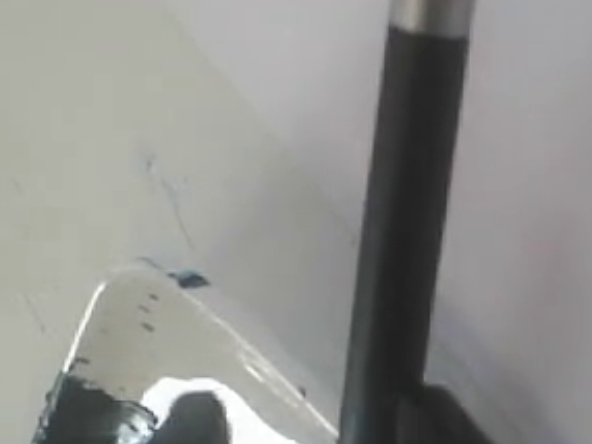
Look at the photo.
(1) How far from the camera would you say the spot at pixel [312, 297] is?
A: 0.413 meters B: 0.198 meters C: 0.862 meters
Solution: B
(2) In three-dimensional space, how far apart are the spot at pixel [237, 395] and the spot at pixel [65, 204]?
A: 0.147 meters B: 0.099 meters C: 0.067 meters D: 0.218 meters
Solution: B
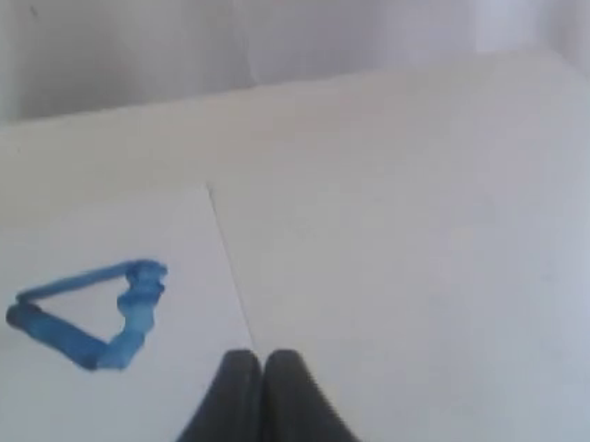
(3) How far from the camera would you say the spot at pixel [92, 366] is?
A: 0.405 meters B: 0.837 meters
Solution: A
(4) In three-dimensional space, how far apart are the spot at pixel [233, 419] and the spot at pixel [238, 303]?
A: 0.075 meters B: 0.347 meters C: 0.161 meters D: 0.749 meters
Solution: B
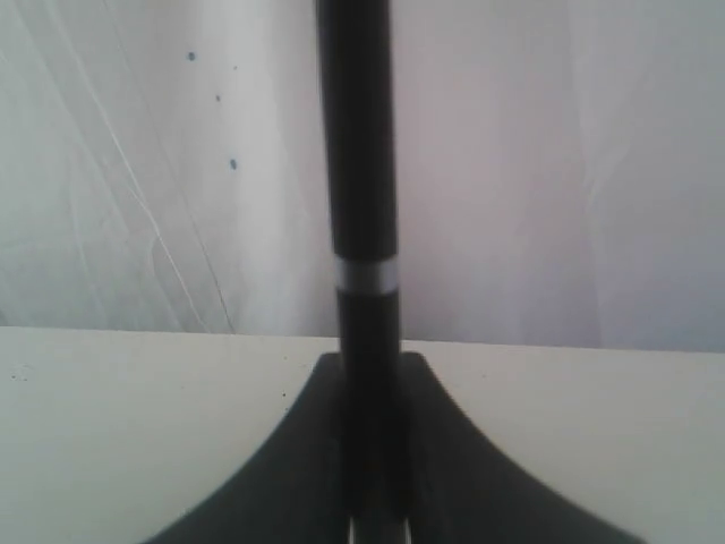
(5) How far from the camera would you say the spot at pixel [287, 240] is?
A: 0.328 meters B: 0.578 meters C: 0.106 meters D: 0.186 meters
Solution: B
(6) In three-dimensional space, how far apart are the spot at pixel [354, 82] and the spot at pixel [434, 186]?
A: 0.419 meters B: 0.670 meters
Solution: A
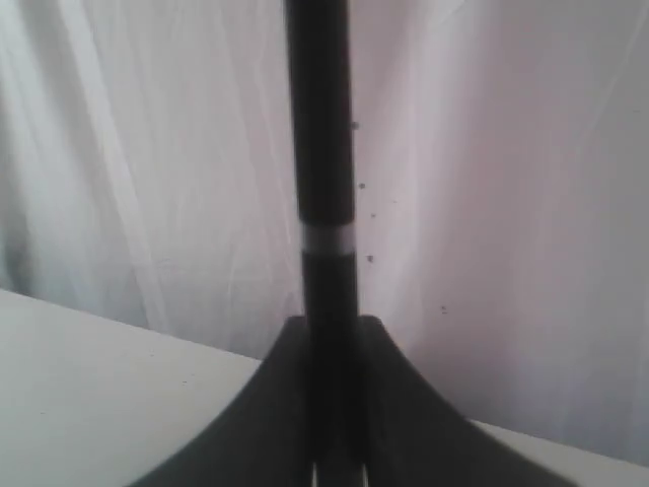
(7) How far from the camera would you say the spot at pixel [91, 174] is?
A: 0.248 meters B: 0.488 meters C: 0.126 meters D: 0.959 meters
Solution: D
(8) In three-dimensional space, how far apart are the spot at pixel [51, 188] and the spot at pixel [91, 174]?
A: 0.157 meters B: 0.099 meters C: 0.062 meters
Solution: A
